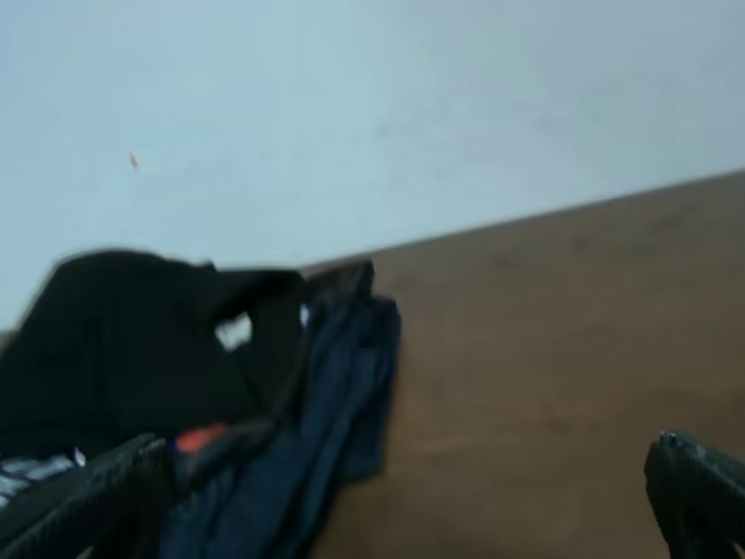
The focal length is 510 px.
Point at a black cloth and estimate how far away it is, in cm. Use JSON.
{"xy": [117, 370], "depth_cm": 30.5}
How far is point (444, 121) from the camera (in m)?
0.590
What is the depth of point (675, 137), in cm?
64.6
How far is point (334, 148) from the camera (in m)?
0.581
